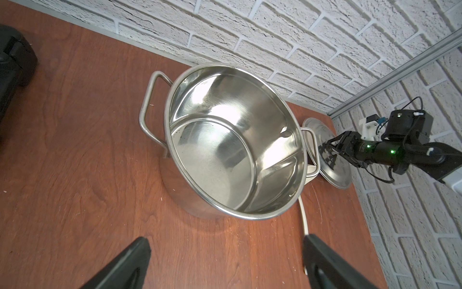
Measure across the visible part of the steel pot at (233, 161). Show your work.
Real span ≈ 24.7 cm
Edges: (217, 63), (240, 217)
Span in the image = sqrt((240 - 217)^2 + (217 - 63)^2) = 156 px
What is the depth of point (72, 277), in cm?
23.3
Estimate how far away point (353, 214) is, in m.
0.58
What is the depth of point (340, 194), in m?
0.58
